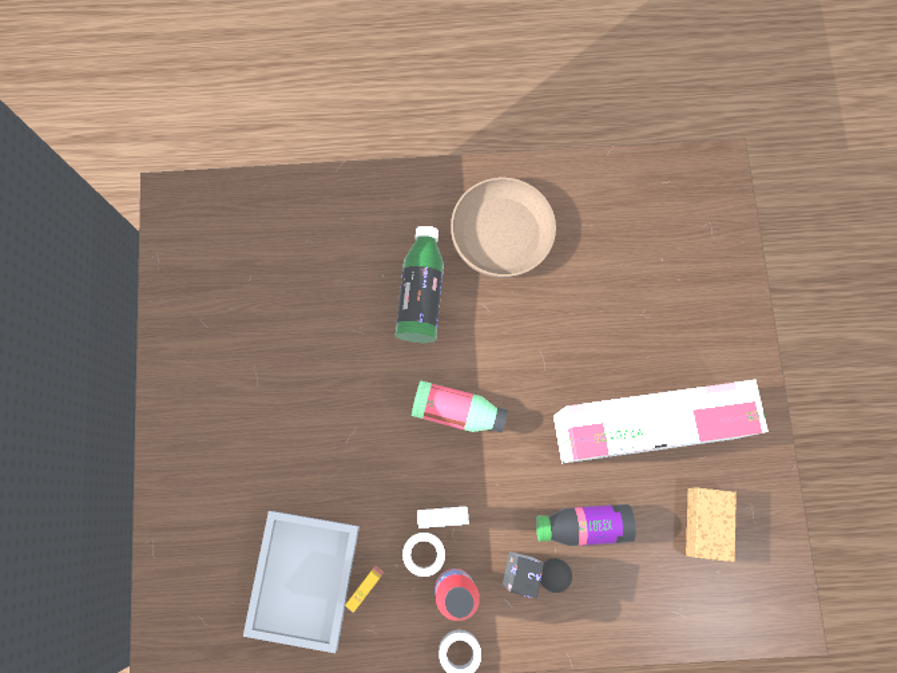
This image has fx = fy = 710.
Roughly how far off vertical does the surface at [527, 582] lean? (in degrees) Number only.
90

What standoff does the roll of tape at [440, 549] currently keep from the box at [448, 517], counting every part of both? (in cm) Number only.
0.9

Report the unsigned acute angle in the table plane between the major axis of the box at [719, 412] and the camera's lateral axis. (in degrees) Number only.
9

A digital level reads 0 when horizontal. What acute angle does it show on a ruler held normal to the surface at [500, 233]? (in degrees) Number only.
90

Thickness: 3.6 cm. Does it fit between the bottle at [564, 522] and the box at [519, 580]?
nope

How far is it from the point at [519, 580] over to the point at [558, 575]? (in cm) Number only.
7.0

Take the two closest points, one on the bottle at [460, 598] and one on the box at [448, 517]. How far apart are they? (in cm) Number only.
5.4

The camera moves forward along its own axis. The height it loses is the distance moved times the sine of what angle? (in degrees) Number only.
77

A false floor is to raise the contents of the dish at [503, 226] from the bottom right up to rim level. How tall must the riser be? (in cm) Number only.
2.6

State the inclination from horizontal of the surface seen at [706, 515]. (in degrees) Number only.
0

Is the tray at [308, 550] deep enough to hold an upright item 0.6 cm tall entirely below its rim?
yep

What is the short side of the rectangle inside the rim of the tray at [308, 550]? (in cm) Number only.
9.4

